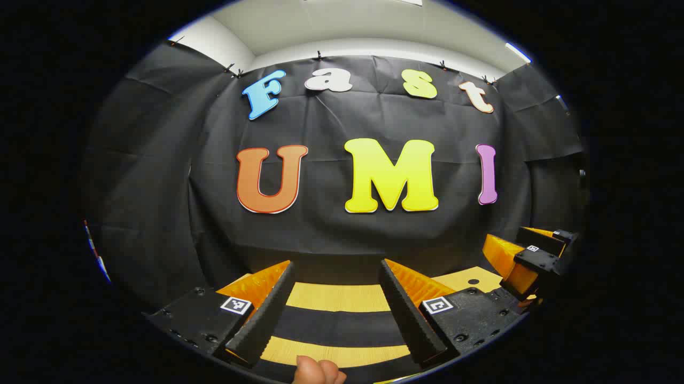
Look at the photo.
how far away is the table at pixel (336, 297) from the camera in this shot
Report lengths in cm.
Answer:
58.3 cm.
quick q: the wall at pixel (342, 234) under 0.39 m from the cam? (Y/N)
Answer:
N.
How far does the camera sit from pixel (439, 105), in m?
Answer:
0.618 m.
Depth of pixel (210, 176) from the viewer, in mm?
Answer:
626 mm.
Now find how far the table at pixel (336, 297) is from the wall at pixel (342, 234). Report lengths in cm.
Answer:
31.1 cm.
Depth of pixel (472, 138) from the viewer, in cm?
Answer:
54.7 cm.
